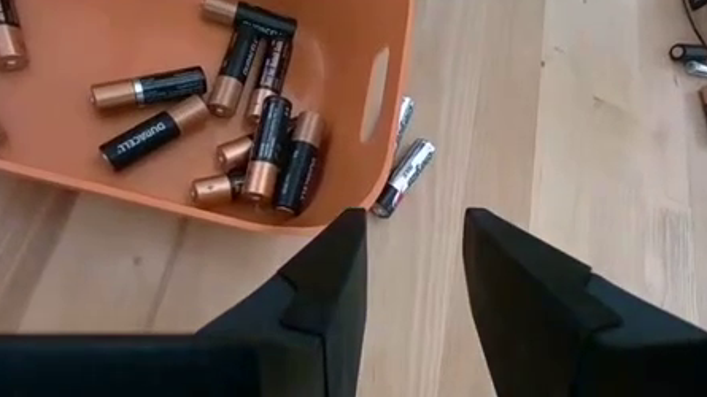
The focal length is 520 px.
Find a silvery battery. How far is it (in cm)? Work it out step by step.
Location: (418, 158)
Edges: (376, 215), (429, 141)
Span in pixels = √((429 - 376)² + (215 - 141)²) = 91 px
Actual span ≈ 5.1 cm
Depth = focal length × actual span / span in pixels = 520 × 5.1 / 91 = 29.1 cm
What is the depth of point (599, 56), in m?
0.385
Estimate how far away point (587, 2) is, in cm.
40.2
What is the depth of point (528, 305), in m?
0.073
